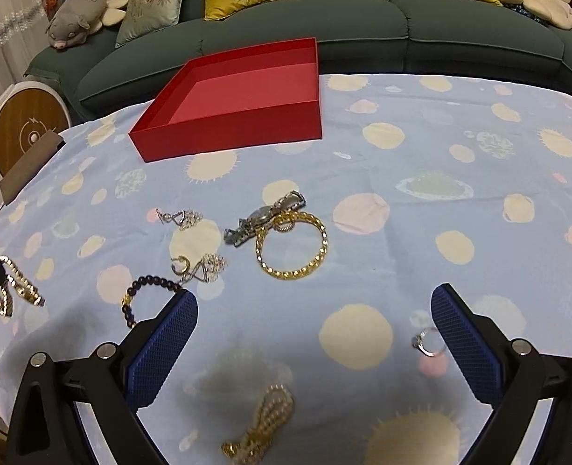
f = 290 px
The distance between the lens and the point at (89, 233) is 11.6 in.
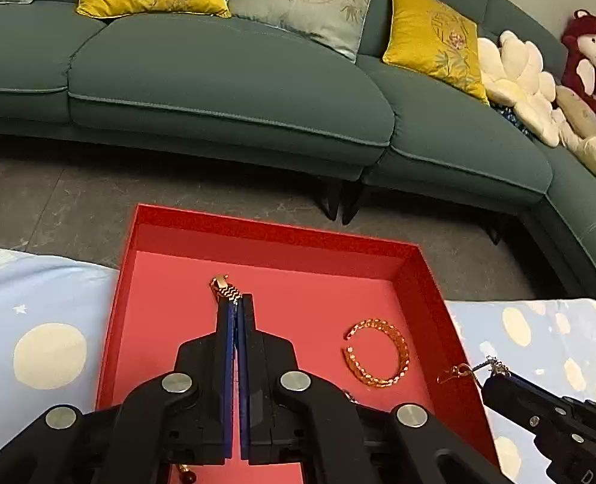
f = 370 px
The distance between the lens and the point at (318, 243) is 11.9 in.
